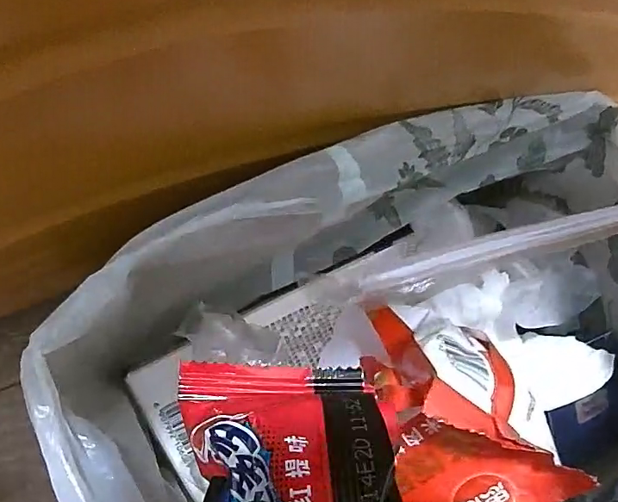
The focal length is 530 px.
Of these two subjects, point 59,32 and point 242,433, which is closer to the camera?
point 59,32

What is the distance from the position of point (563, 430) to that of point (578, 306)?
66 mm

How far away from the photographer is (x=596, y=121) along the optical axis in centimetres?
22.1

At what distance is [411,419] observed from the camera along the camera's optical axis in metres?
0.18

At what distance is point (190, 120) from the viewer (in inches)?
5.18

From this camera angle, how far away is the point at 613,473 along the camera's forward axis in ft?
0.72

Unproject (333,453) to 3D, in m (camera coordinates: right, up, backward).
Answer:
(0.006, -0.045, -0.113)

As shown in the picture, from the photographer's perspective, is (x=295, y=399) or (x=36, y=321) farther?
(x=36, y=321)

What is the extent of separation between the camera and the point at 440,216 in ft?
0.80

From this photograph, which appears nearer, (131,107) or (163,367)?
(131,107)

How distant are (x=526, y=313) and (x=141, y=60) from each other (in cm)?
20.0

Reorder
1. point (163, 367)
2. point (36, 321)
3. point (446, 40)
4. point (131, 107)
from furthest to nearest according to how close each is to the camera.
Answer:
point (36, 321)
point (163, 367)
point (446, 40)
point (131, 107)

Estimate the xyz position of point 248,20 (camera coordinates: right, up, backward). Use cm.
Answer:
(-1.2, 4.7, -9.9)

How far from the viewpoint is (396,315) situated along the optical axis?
207 millimetres

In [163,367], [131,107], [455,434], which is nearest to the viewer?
[131,107]

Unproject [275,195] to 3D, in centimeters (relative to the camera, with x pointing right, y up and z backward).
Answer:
(-1.0, 1.7, -16.2)

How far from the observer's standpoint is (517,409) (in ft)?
0.55

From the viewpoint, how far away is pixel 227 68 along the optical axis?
115 millimetres

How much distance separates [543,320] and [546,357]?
0.069 ft

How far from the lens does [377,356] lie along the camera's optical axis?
0.690 feet

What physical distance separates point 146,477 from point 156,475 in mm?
21

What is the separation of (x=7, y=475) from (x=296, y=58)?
0.31 m

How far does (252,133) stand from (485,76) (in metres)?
0.08
